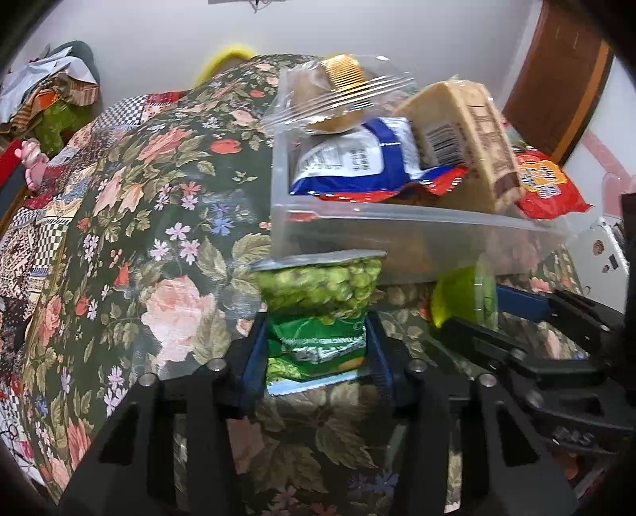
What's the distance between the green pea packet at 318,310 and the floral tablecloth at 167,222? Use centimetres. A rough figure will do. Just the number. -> 12
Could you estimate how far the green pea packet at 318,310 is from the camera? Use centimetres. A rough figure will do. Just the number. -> 10
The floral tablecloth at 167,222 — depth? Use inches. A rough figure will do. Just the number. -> 5
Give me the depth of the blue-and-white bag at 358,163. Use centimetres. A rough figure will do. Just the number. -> 9
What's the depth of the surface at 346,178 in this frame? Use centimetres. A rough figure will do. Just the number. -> 9
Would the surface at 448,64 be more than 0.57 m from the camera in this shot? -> yes
